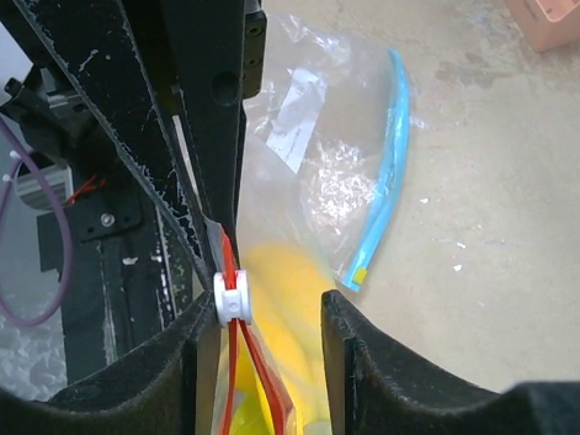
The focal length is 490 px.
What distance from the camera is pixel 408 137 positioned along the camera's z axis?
494 millimetres

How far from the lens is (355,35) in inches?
21.82

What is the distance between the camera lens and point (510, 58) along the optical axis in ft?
1.689

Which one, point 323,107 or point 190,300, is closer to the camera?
point 190,300

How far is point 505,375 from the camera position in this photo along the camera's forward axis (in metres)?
0.397

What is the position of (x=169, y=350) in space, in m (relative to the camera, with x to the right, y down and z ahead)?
(-0.024, 0.026, 0.092)

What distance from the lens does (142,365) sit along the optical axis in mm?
85

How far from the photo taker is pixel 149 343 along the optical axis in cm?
9.7

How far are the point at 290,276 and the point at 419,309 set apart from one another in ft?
0.544

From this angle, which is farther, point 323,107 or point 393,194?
point 323,107

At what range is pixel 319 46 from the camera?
553 mm

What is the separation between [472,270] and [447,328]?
0.058 m

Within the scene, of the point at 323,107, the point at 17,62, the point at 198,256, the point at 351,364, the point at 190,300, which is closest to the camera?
the point at 351,364

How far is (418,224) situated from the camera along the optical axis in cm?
45.9

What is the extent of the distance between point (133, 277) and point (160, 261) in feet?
0.101

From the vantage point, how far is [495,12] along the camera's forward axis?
540 millimetres

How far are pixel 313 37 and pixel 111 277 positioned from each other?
34.2 cm

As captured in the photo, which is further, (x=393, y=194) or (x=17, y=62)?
(x=393, y=194)

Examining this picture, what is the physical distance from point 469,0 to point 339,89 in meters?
0.179

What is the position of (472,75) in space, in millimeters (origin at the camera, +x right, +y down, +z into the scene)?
(188, -146, 513)

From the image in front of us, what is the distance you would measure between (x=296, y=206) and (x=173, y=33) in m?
0.362

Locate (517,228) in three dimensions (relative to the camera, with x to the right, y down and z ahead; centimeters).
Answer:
(20.7, 1.0, 44.4)

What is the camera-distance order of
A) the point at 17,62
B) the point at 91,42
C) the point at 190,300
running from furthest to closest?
the point at 190,300, the point at 17,62, the point at 91,42
